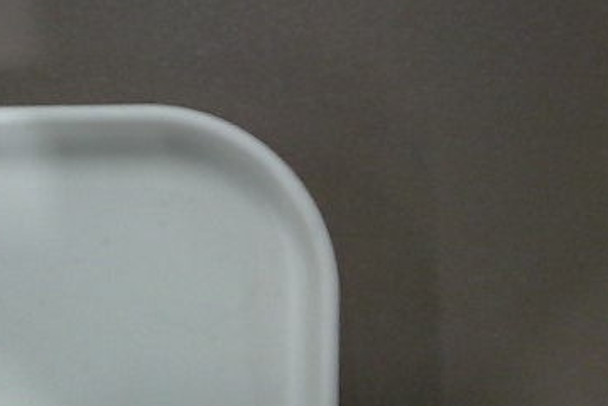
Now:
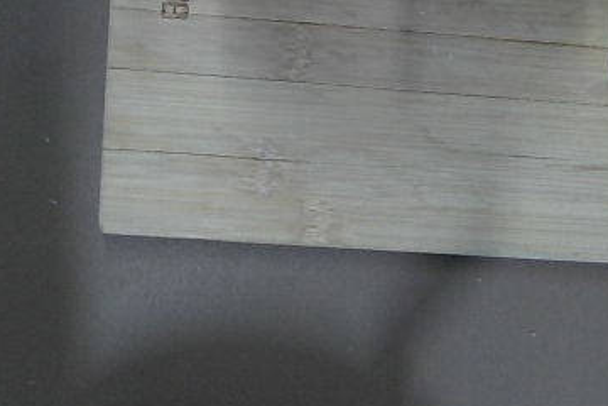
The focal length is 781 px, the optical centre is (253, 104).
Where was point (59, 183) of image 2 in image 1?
out of view
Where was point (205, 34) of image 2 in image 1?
out of view
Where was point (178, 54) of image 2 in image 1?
out of view
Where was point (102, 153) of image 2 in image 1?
out of view
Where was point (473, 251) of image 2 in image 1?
out of view
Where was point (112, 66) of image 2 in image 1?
out of view
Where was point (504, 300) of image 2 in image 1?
out of view
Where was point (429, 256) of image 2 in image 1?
out of view
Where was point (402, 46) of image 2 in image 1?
out of view
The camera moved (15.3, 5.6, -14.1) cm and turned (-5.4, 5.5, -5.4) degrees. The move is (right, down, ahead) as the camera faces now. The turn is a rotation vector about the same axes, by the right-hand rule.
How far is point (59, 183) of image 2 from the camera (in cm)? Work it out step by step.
Match in image 1: out of view, so can't triangulate
Depth ≈ 31.0 cm
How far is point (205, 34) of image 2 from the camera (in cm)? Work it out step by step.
Match in image 1: out of view, so can't triangulate
Depth ≈ 29.0 cm
